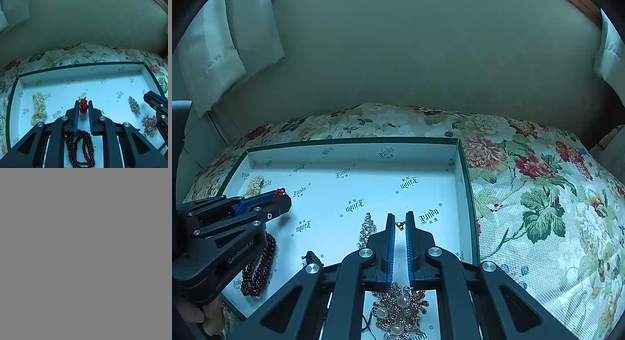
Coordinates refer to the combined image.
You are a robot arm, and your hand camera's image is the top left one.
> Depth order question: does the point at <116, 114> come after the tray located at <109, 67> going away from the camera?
No
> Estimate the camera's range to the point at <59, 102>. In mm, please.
143 millimetres
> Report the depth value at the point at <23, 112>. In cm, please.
12.5 centimetres
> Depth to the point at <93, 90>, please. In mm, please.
159 millimetres
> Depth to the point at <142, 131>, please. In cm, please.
10.4 centimetres
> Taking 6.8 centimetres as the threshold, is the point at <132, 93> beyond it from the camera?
Yes
